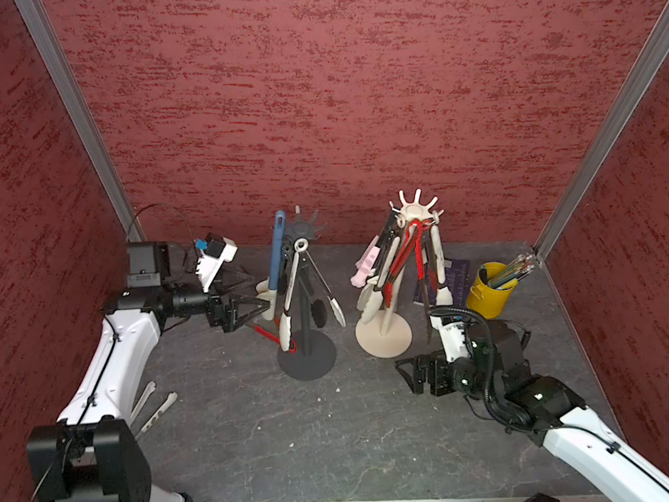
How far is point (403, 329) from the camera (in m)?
1.050
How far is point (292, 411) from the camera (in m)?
0.923
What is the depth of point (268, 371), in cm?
98.3
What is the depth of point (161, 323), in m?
0.612
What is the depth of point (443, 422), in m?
0.907
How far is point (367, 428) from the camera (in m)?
0.898
